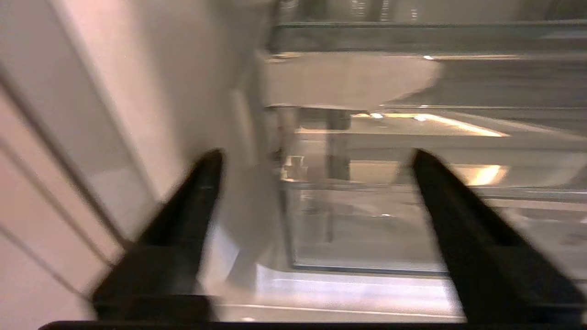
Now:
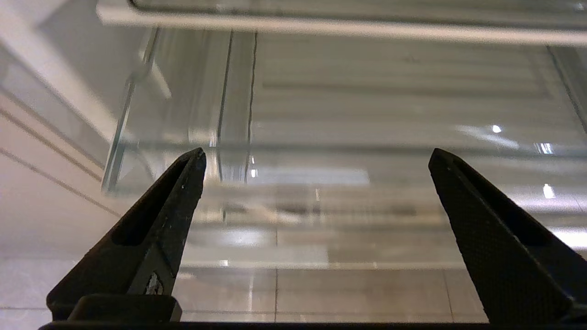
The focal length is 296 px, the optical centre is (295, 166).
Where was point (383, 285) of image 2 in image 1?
out of view
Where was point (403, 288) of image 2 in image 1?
out of view
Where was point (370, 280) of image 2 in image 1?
out of view
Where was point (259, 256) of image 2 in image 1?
out of view
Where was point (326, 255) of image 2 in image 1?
out of view
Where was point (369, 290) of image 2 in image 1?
out of view
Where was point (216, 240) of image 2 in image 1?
out of view
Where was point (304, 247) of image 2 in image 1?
out of view
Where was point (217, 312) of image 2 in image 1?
out of view
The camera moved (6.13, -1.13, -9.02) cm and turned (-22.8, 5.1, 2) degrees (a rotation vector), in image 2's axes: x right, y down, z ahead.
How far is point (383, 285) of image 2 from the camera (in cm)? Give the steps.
Same point in image 1: out of view, so can't triangulate
Depth ≈ 97.0 cm
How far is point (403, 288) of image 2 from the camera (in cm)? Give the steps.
Same point in image 1: out of view, so can't triangulate
Depth ≈ 96.5 cm
